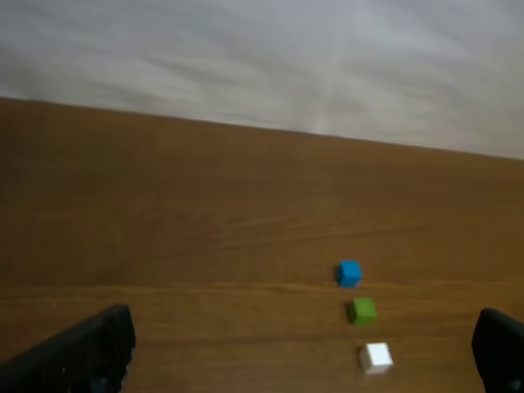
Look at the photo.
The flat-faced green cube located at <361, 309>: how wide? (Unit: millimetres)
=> The flat-faced green cube located at <361, 309>: about 37 millimetres.
